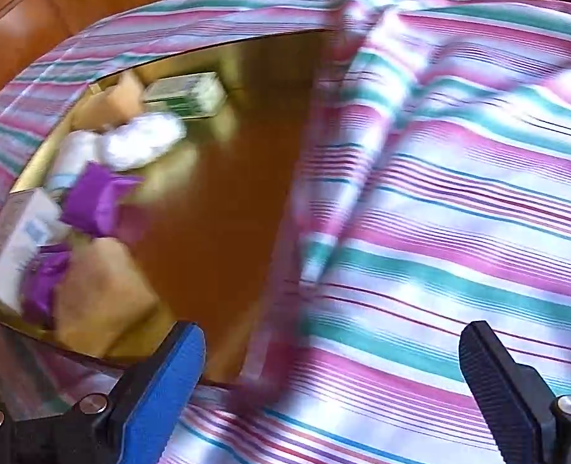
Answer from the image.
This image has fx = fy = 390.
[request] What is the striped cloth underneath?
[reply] The striped cloth is under the shiny gold-coloured container.
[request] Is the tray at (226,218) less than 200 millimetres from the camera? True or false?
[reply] False
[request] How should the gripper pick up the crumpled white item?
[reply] Pinch it gently from above.
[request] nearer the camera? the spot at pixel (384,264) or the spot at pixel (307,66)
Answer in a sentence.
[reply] The spot at pixel (384,264) is nearer.
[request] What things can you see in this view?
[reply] A shiny gold-coloured container holding small crumpled, wrapped and boxed items, a striped cloth, and the two gripper fingers.
